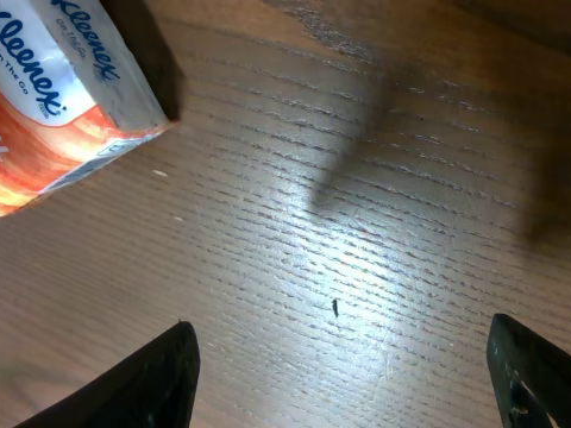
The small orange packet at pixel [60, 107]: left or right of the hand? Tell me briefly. Confirmed: left.
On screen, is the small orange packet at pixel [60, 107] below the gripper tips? No.
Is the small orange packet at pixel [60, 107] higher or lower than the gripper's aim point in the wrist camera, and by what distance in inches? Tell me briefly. Estimate: 2.1 inches up.
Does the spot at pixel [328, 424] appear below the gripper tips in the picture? Yes.
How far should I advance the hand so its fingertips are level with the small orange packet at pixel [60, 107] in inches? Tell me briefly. Approx. 1.2 inches.
